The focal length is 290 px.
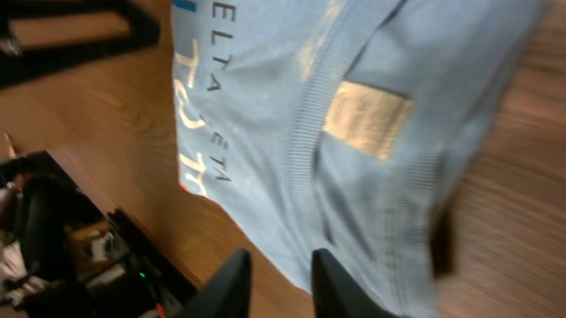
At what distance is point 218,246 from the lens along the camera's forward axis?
0.314 metres

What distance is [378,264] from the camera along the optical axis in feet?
0.486

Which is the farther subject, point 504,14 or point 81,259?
point 81,259

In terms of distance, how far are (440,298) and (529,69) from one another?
0.432ft

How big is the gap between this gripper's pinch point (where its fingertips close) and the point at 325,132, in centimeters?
7.1

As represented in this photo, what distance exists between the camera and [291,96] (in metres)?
0.150

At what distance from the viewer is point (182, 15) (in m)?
0.178

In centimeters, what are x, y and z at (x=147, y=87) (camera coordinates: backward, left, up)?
(-32.1, 15.0, 7.9)

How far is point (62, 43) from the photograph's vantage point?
0.128 meters

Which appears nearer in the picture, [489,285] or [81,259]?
[489,285]

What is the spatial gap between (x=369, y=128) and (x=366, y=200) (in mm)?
38

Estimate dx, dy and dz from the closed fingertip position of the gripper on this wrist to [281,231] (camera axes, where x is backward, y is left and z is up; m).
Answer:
(-0.093, -0.001, -0.014)

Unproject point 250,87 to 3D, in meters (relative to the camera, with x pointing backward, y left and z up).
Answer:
(-0.171, 0.018, 0.042)

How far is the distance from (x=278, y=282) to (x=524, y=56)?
23.8 cm

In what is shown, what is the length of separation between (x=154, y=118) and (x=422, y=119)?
0.294 m

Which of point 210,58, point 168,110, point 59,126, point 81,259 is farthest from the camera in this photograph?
point 81,259

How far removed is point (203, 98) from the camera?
0.192m

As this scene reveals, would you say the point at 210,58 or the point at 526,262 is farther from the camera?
the point at 210,58

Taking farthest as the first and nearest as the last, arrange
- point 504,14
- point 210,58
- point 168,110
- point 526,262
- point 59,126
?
point 59,126
point 168,110
point 210,58
point 526,262
point 504,14

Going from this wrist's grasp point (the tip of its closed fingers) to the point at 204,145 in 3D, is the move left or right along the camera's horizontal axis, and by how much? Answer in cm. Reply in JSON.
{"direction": "left", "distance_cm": 5.4}

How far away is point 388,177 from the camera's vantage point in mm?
136

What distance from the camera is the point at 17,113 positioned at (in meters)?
0.658

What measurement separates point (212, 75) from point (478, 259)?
7.38 inches

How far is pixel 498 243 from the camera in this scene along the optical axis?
0.471ft

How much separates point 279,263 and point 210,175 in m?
0.081

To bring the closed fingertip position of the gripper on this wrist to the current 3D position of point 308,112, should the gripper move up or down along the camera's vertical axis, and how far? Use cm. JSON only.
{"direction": "up", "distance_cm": 5.7}

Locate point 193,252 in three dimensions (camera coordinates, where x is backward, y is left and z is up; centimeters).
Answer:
(-35.6, 10.9, -11.8)
